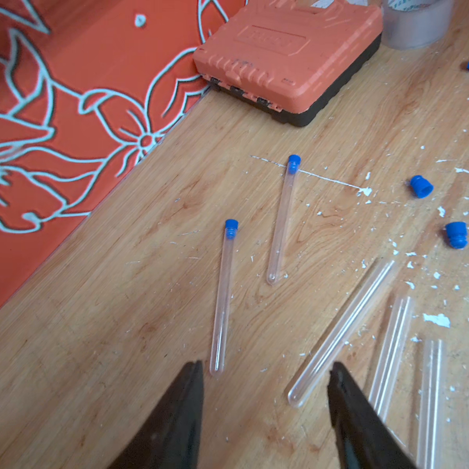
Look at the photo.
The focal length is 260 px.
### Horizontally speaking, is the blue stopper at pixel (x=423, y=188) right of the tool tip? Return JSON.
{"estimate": true}

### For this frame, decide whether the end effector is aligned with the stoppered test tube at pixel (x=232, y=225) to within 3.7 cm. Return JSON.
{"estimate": false}

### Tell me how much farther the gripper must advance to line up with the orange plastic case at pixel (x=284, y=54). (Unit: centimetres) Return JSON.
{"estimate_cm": 37.9}

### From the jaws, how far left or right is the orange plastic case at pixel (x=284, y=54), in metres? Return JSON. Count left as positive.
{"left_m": -0.025}

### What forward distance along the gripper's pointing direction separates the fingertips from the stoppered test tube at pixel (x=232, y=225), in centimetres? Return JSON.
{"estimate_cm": 22.4}

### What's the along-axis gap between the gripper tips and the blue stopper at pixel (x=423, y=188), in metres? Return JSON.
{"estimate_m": 0.193}

